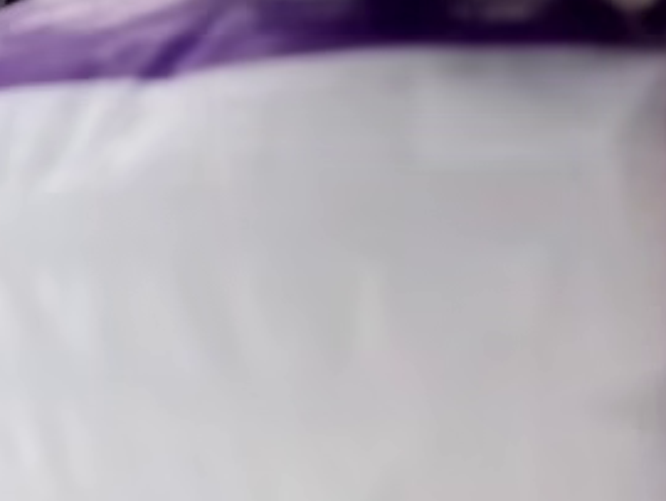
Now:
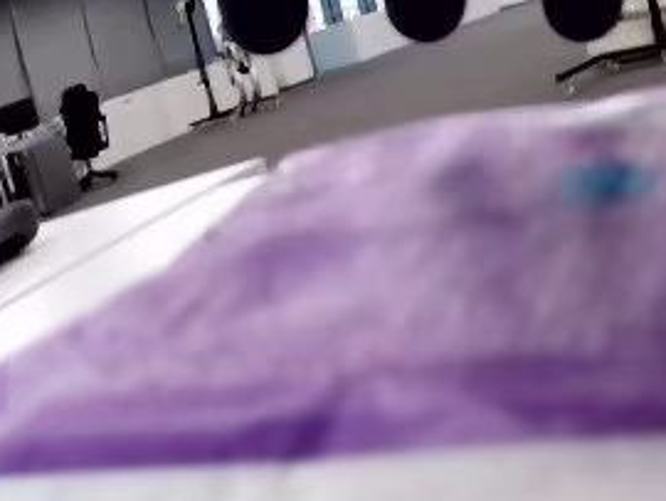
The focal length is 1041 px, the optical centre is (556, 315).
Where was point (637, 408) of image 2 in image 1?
moved
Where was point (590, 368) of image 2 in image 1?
moved
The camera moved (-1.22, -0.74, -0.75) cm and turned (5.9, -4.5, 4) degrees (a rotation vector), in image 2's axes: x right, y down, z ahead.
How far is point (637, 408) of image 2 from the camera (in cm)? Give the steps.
Same point in image 1: it moved, so can't triangulate
Depth ≈ 6.0 cm
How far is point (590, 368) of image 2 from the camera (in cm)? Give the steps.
Same point in image 1: it moved, so can't triangulate
Depth ≈ 6.3 cm
